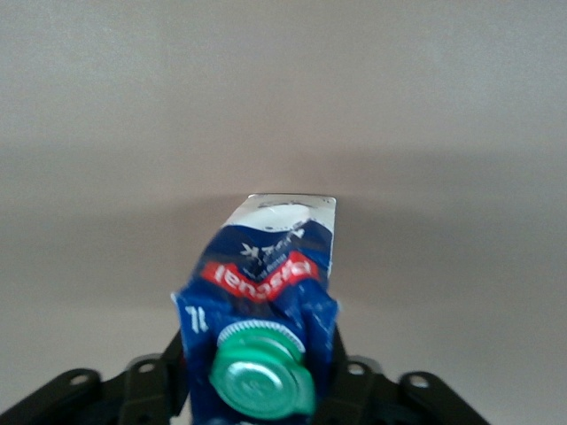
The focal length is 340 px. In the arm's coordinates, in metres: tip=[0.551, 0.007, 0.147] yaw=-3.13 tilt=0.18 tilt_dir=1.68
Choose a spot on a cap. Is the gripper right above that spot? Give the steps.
Cap: pixel (262, 382)
Going straight down, the gripper lands at: (268, 233)
Gap right in the image ≈ 0.002 m
Gap up in the image ≈ 0.024 m, ignoring height (the point only appears below the landing spot because of the viewpoint)
Image right, in the arm's axes = (cos(yaw), sin(yaw)) = (cos(-3.13), sin(-3.13)) = (-1.000, -0.012)
Image up, in the arm's axes = (-sin(yaw), cos(yaw)) = (0.012, -1.000)
Move = gap right * image right + gap up * image up = 0.002 * (-1.000, -0.012) + 0.024 * (0.012, -1.000) = (-0.002, -0.024) m
Target = tip + move = (0.551, 0.007) + (-0.002, -0.024) = (0.549, -0.017) m
Distance to move = sqrt((-0.002)^2 + (-0.024)^2) = 0.024 m
Lined up (within 0.02 m)? 0.024 >= 0.02, so no
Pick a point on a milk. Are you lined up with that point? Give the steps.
Milk: pixel (270, 266)
Going straight down, the gripper lands at: (268, 233)
Gap right in the image ≈ 0.005 m
Gap up in the image ≈ 0.044 m, ignoring height (the point only appears below the landing spot because of the viewpoint)
Image right, in the arm's axes = (cos(yaw), sin(yaw)) = (cos(-3.13), sin(-3.13)) = (-1.000, -0.012)
Image up, in the arm's axes = (-sin(yaw), cos(yaw)) = (0.012, -1.000)
Move = gap right * image right + gap up * image up = 0.005 * (-1.000, -0.012) + 0.044 * (0.012, -1.000) = (-0.004, -0.044) m
Target = tip + move = (0.551, 0.007) + (-0.004, -0.044) = (0.547, -0.037) m
Distance to move = sqrt((-0.004)^2 + (-0.044)^2) = 0.044 m
Lined up (within 0.02 m)? 0.044 >= 0.02, so no
